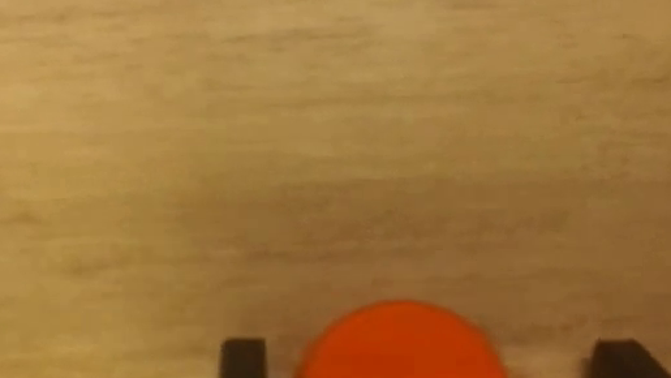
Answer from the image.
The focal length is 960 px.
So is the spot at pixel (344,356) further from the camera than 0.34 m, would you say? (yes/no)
no
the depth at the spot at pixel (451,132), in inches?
6.9
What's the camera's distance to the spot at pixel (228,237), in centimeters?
17.0
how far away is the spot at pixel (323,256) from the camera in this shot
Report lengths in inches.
6.7
